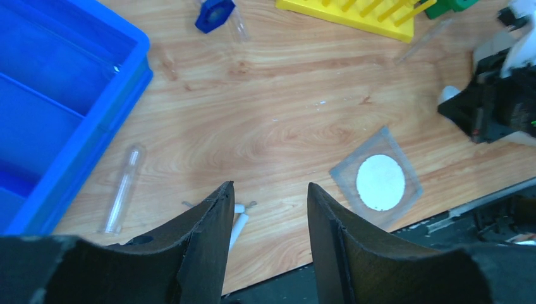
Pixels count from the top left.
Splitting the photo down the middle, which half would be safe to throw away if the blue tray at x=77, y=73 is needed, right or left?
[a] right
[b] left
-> [a]
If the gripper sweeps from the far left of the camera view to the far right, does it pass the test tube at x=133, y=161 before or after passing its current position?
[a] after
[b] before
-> [b]
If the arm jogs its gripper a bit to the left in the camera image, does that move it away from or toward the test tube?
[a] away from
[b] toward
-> [b]
